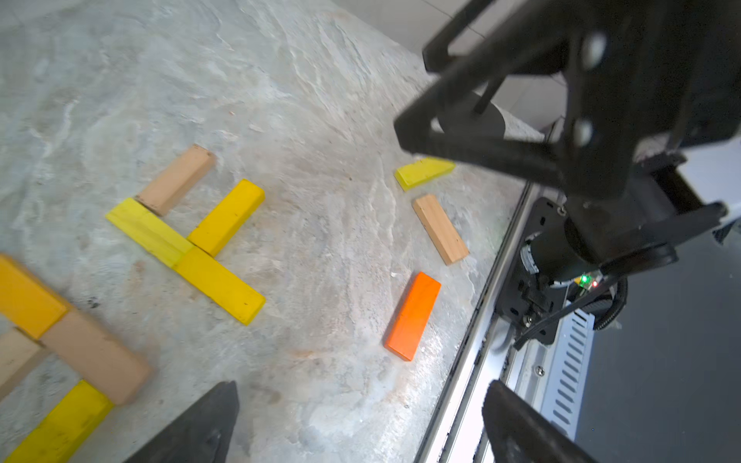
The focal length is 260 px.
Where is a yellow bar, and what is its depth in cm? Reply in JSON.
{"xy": [199, 267], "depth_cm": 25.7}
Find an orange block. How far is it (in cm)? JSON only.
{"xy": [402, 341], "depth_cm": 26.7}
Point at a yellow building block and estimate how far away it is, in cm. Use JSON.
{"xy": [129, 216], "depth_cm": 26.3}
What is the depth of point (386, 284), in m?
0.30
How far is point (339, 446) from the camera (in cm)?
23.2
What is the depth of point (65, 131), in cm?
30.2
